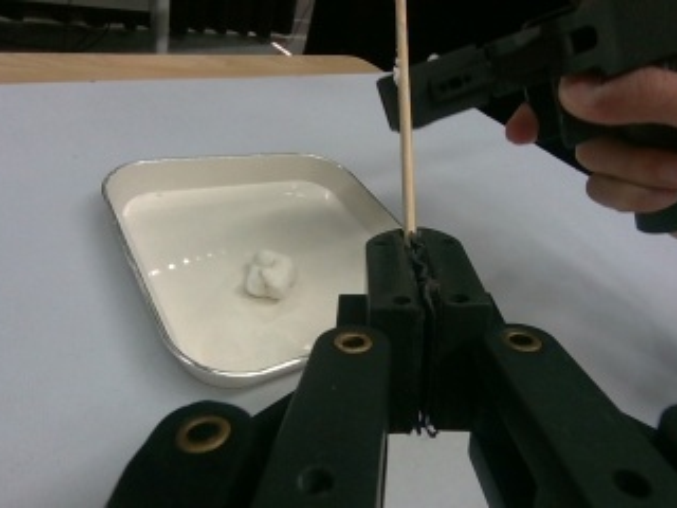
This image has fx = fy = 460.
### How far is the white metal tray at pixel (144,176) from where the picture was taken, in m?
0.261 m

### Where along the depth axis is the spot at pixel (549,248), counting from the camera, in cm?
34.8 cm

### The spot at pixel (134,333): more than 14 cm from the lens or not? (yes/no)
Yes

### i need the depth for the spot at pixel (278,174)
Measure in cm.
30.9 cm

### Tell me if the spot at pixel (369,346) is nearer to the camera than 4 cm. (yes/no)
No

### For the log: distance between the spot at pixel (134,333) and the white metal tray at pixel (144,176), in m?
0.101 m

